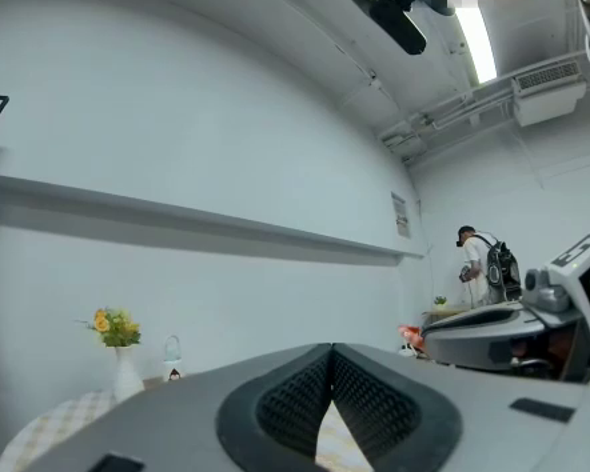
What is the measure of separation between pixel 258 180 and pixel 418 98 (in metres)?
2.255

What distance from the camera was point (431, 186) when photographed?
2.481 meters

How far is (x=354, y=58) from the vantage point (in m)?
1.364

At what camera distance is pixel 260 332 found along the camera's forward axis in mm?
1041

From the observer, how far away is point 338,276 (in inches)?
58.62

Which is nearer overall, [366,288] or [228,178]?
[228,178]

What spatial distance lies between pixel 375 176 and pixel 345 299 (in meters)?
1.330

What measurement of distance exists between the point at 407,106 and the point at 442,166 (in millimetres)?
1039

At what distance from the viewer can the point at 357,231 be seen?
1.533 m

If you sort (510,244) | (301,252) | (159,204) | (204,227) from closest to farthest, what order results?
(159,204) → (204,227) → (301,252) → (510,244)

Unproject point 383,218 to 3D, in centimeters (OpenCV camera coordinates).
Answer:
(87.9, -18.6, 187.5)

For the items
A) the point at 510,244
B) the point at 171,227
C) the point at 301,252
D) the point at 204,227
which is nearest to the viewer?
the point at 171,227

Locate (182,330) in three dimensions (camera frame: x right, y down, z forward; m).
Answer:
(-0.523, 0.419, 0.827)

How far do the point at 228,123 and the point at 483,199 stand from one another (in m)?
2.848

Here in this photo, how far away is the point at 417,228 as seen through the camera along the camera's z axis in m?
2.399

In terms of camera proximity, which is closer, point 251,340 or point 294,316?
point 251,340

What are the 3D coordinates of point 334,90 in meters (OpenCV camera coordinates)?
(0.364, -1.537, 1.820)

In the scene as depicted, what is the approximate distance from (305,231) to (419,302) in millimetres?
1956

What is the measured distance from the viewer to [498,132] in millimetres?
1700

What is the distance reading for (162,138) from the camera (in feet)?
2.694

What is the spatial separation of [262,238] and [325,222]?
433mm

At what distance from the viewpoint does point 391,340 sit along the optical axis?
1.726 metres

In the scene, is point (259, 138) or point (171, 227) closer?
point (171, 227)
